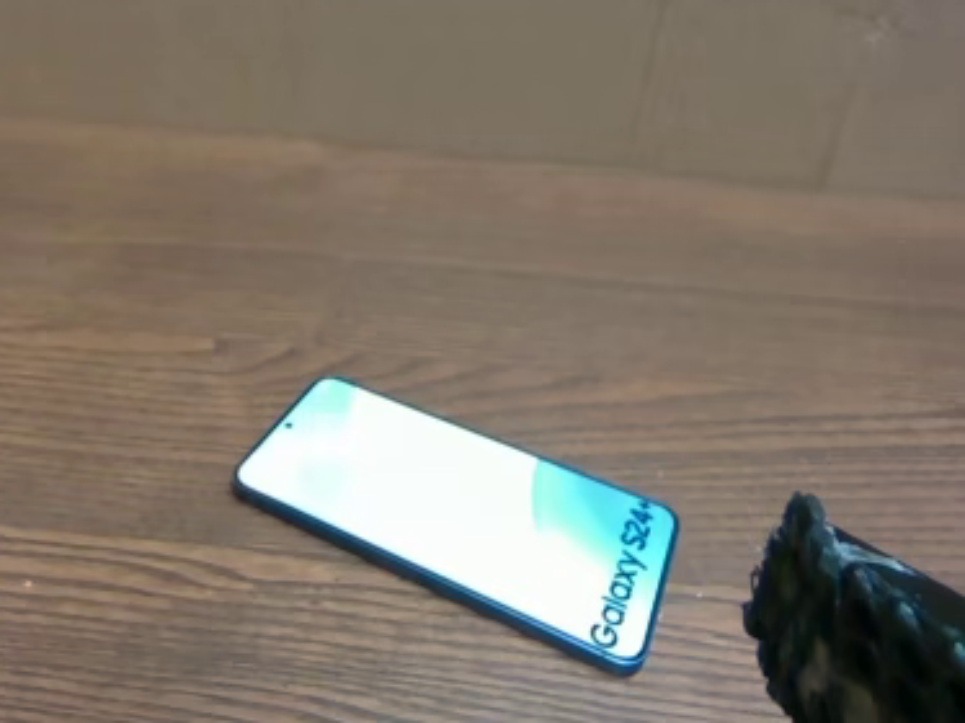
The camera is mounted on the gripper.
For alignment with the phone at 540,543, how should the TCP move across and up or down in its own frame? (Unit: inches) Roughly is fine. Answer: Right 2 inches; down 6 inches.
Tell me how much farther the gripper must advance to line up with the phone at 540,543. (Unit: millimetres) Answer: 155 millimetres.
